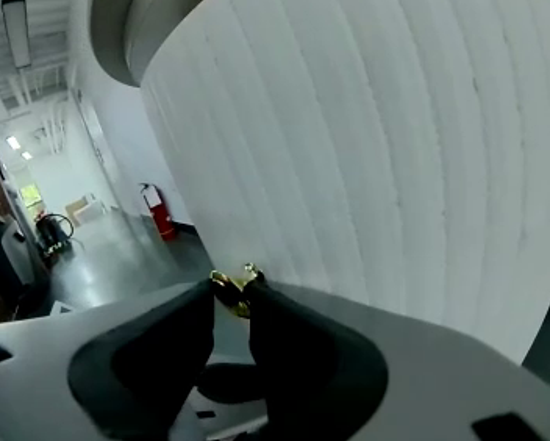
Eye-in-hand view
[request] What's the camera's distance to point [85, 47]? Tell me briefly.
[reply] 145 centimetres.
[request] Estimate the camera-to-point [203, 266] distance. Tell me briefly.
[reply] Its depth is about 133 centimetres.
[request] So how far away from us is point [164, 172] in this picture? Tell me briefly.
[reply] Maybe 154 centimetres.
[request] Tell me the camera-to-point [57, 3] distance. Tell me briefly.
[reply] The depth is 113 centimetres.
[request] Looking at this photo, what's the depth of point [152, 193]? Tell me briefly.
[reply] Somewhere near 164 centimetres.
